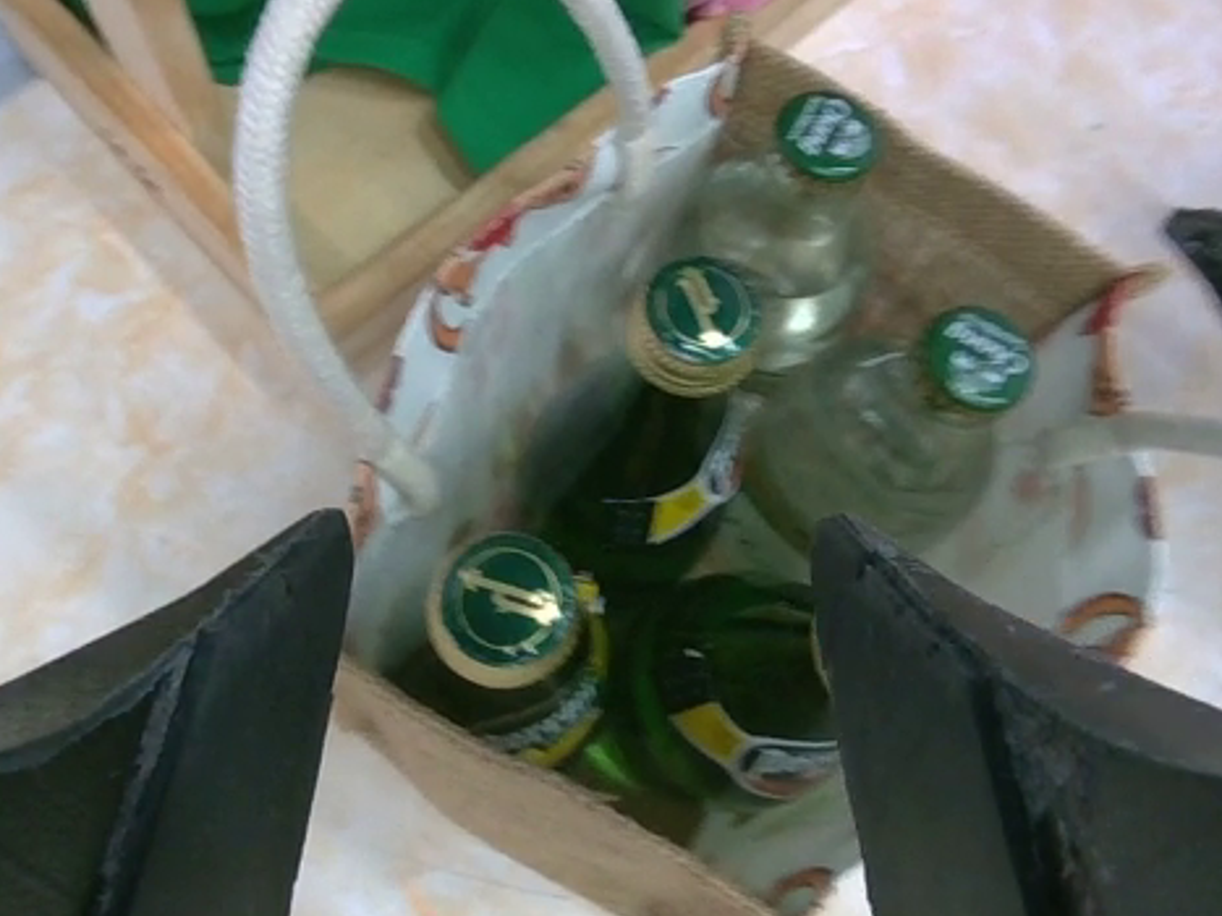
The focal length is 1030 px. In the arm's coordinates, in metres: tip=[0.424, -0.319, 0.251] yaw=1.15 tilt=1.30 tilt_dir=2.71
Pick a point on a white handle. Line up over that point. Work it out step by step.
White handle: at (268, 121)
Spot straight below the gripper: (572, 608)
Offset right in the image ~ -0.053 m
Offset up in the image ~ 0.069 m
Image right, in the arm's axes = (cos(yaw), sin(yaw)) = (cos(1.15), sin(1.15)) = (0.408, 0.913)
Image up, in the arm's axes = (-sin(yaw), cos(yaw)) = (-0.913, 0.408)
Move = offset right * image right + offset up * image up = -0.053 * (0.408, 0.913) + 0.069 * (-0.913, 0.408) = (-0.085, -0.020) m
Goal = tip + move = (0.424, -0.319) + (-0.085, -0.020) = (0.339, -0.339) m
Length of the move = sqrt((-0.085)**2 + (-0.020)**2) = 0.087 m
Lined up to begin with (within 0.02 m)? 0.087 >= 0.02, so no
